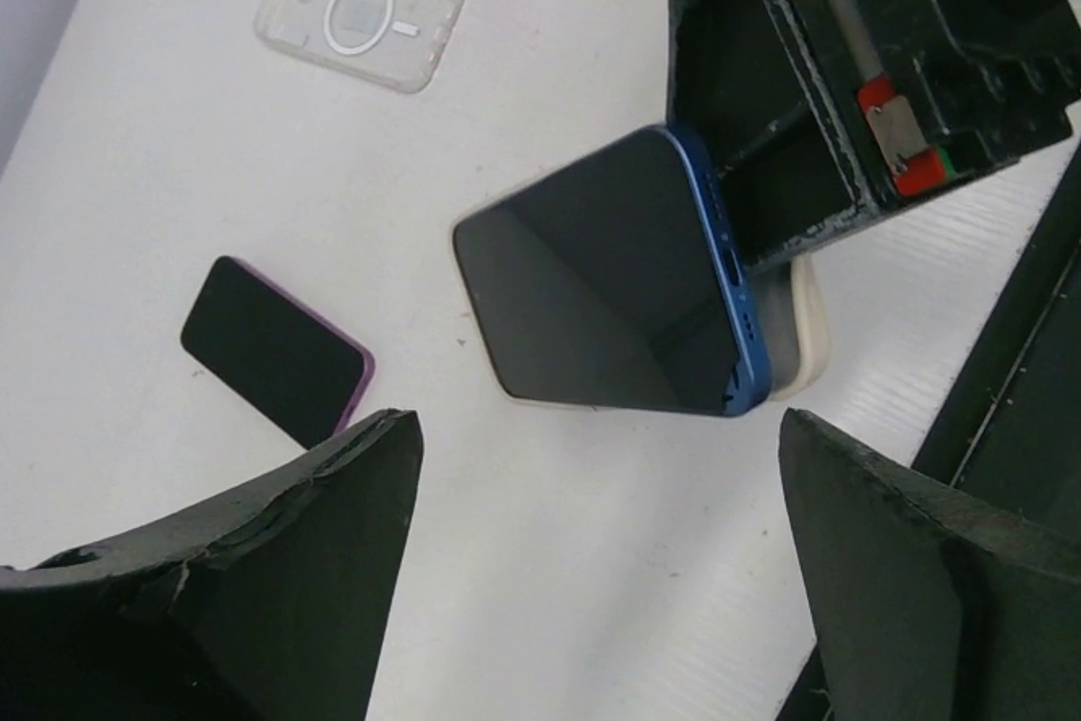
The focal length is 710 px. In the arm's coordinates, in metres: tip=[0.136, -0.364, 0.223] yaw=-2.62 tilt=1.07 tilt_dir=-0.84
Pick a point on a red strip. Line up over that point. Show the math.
Red strip: at (879, 115)
Spot straight below the gripper: (752, 440)
Gap right in the picture ≈ 0.059 m
Gap up in the picture ≈ 0.046 m
Picture right, in the arm's axes = (cos(yaw), sin(yaw)) = (cos(-2.62), sin(-2.62)) = (-0.867, -0.498)
Picture up, in the arm's axes = (-sin(yaw), cos(yaw)) = (0.498, -0.867)
Move = gap right × picture right + gap up × picture up = 0.059 × (-0.867, -0.498) + 0.046 × (0.498, -0.867) = (-0.028, -0.069) m
Target = tip + move = (0.136, -0.364) + (-0.028, -0.069) = (0.108, -0.433) m
Length of the move = √((-0.028)² + (-0.069)²) = 0.074 m
Lined up already (within 0.02 m)? 0.074 ≥ 0.02, so no
